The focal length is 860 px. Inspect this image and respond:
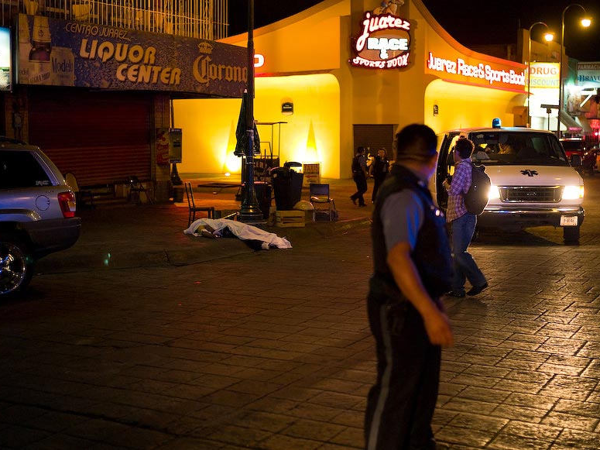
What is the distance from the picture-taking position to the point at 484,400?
6.17m

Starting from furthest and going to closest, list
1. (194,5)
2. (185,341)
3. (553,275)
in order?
(194,5)
(553,275)
(185,341)

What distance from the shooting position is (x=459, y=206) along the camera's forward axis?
10.0m

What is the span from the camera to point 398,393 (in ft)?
13.9

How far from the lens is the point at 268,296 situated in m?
10.5

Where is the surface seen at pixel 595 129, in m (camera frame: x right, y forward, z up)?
(25.81, 75.35, 8.31)

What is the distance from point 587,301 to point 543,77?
43855 millimetres

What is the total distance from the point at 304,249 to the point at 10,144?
6104mm

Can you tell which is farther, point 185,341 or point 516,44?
point 516,44

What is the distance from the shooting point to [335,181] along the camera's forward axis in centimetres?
3369

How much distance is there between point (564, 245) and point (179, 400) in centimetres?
1090

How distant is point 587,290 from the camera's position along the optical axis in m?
10.8

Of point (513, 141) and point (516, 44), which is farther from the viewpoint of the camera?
point (516, 44)

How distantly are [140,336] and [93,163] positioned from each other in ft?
42.2

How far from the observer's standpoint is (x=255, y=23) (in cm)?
4550

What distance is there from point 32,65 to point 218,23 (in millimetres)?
7284

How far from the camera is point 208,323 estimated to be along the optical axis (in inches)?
351

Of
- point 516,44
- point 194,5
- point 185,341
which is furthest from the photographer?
point 516,44

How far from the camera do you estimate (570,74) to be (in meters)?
67.7

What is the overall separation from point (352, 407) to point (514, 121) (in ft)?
148

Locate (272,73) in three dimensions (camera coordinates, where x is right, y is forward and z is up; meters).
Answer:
(-1.14, 35.22, 6.16)

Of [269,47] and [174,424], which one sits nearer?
[174,424]

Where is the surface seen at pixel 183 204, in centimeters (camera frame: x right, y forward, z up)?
(-307, 2284, 55)
